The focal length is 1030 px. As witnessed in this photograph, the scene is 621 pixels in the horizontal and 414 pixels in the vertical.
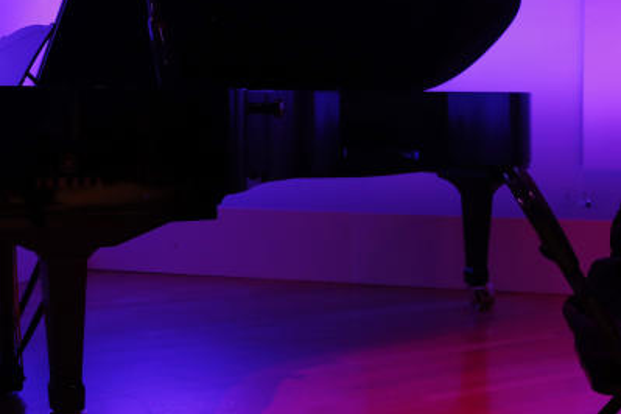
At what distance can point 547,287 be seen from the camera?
203 inches

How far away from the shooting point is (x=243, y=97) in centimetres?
283

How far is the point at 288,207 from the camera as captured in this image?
224 inches

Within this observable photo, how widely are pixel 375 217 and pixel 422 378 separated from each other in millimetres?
1916

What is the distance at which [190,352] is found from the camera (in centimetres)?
397

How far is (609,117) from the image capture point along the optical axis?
502 centimetres

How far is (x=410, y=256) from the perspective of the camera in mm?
5358

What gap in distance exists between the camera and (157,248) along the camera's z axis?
579cm

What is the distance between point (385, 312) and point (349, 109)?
70.9 inches

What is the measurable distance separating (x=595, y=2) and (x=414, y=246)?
152 cm

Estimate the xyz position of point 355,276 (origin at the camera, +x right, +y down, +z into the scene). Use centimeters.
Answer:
(24, 36, 545)

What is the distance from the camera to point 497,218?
525cm

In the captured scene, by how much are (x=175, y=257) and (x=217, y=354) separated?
1880 millimetres

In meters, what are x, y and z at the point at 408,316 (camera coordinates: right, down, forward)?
(0.44, 0.49, 4.61)

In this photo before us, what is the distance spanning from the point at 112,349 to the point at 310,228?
1.72 meters

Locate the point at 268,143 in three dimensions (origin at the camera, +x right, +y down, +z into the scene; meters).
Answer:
(-0.12, -0.18, 2.91)

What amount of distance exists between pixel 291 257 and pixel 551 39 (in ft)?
5.82

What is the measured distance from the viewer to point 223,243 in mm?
5670
